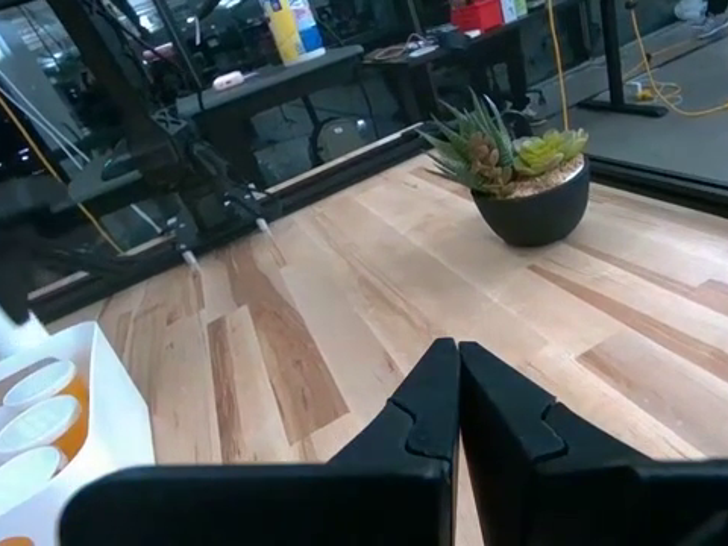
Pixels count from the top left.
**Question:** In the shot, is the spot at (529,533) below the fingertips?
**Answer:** yes

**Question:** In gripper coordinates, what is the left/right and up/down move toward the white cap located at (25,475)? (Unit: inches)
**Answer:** left 8.5, then down 5.2

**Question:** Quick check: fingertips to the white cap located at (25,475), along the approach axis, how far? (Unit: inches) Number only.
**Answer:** 4.1

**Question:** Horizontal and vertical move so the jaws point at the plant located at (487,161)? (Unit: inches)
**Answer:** right 1.8, then up 0.1

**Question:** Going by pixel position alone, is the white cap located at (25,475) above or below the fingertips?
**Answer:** below

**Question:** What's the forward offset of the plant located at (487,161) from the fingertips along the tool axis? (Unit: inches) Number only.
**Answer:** 12.2

